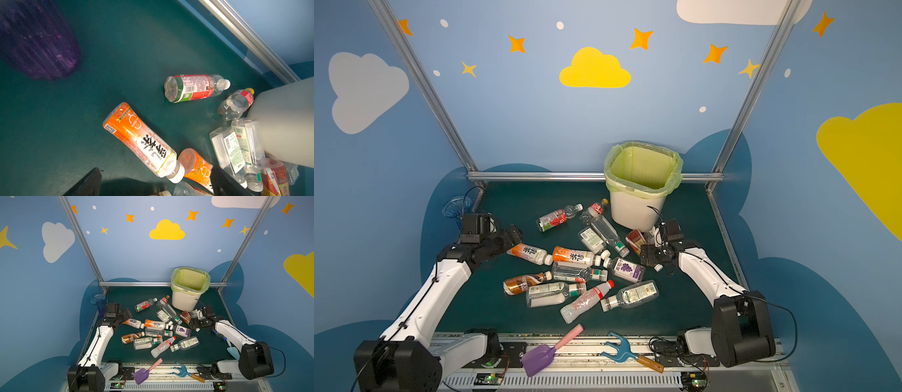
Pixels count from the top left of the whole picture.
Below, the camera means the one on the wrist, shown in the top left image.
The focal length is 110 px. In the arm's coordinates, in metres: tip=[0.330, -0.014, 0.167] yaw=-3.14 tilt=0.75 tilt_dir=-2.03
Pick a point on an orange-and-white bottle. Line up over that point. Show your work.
Orange-and-white bottle: pixel (141, 140)
Going straight down, the gripper lands at: (129, 148)
Offset right in the image ≈ 0.018 m
Offset up in the image ≈ 0.013 m
Image right, in the arm's axes = (cos(yaw), sin(yaw)) = (cos(-3.14), sin(-3.14)) = (-1.000, -0.002)
Image up, in the arm's axes = (-sin(yaw), cos(yaw)) = (0.002, -1.000)
Move = offset right × image right + offset up × image up = 0.018 × (-1.000, -0.002) + 0.013 × (0.002, -1.000) = (-0.018, -0.013) m
Goal = tip + move = (0.330, -0.014) + (-0.018, -0.013) = (0.312, -0.027) m
Length of the move = √((-0.018)² + (-0.013)²) = 0.022 m
Lined up before the move (within 0.02 m)? 0.022 ≥ 0.02, so no
